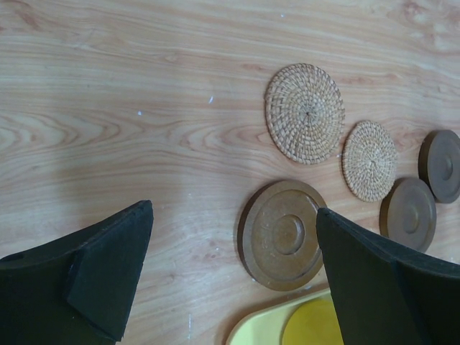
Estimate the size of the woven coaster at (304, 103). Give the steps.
Actual size ~ 10.7 cm
Edge pixels: (305, 64), (305, 163)
Apparent size = 163 - 64 = 99 px
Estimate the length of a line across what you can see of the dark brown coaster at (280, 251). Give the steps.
Actual size ~ 10.6 cm
Edge pixels: (277, 289), (284, 181)
Apparent size = sqrt((284 - 277)**2 + (289 - 181)**2) = 108 px
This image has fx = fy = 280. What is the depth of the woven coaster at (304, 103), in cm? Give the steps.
Depth = focal length * actual size / apparent size = 280 * 10.7 / 99 = 30.3 cm
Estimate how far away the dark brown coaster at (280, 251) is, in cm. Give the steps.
Depth = focal length * actual size / apparent size = 280 * 10.6 / 108 = 27.5 cm
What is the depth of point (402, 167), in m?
0.377
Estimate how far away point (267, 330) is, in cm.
27.2
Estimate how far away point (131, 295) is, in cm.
12.1
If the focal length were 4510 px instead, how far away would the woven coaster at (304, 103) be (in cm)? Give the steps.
Depth = focal length * actual size / apparent size = 4510 * 10.7 / 99 = 487.4 cm
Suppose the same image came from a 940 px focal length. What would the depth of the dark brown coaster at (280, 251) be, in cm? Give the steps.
Depth = focal length * actual size / apparent size = 940 * 10.6 / 108 = 92.3 cm
